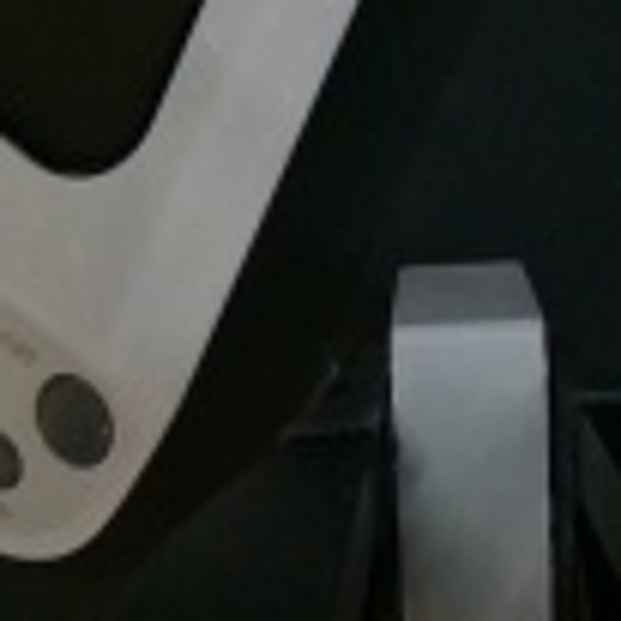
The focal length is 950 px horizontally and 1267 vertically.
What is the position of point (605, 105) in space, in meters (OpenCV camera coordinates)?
(0.050, -0.026, 0.156)

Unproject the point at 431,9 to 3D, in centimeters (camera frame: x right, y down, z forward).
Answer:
(2.1, -3.8, 15.8)

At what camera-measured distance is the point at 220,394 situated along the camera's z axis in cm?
16.9

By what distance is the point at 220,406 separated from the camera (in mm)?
170

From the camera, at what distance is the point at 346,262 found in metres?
0.165

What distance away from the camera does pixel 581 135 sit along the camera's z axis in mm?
157

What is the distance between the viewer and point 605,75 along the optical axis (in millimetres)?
155

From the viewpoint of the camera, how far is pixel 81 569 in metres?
0.179

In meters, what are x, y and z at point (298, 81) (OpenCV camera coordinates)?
(-0.002, -0.026, 0.142)

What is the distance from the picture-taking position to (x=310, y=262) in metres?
0.166

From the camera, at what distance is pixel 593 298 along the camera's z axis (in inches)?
6.26

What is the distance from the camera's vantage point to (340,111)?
162 millimetres
